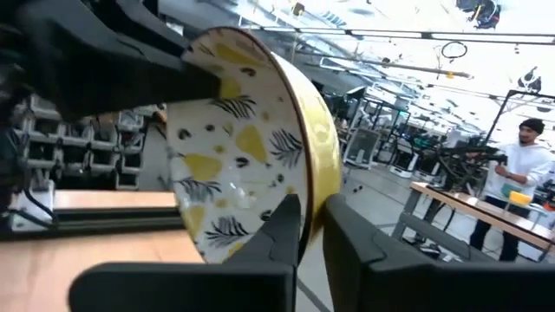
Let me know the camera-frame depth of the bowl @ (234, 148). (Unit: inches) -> 6.4in.
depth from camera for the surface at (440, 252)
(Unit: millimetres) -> 2477mm.
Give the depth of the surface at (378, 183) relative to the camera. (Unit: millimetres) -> 4879mm.
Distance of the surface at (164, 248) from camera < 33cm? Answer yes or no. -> No.
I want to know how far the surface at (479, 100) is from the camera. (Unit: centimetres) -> 408.5cm.
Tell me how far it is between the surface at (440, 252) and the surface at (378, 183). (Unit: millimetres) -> 2455mm.
